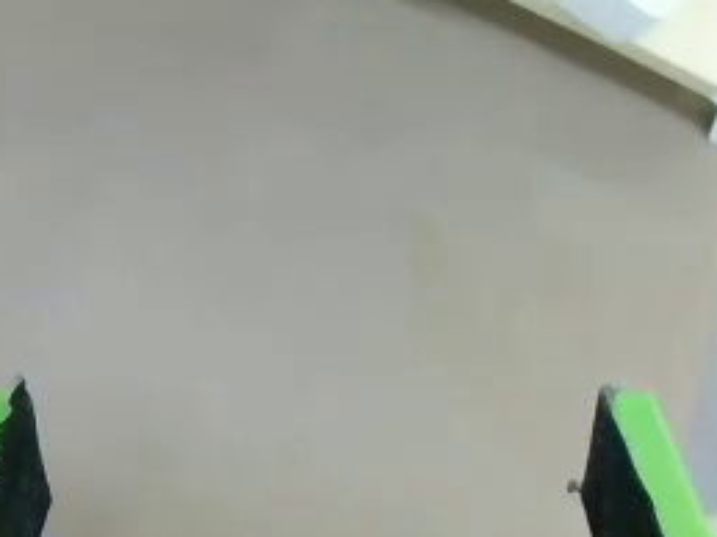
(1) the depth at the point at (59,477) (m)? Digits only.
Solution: 0.454
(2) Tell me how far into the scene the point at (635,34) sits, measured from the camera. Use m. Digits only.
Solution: 0.485
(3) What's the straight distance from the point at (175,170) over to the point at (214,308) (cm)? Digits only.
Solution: 7.1
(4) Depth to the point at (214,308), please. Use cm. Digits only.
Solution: 48.4
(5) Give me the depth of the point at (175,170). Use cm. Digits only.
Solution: 48.7
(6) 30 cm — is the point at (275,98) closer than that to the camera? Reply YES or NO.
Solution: NO.
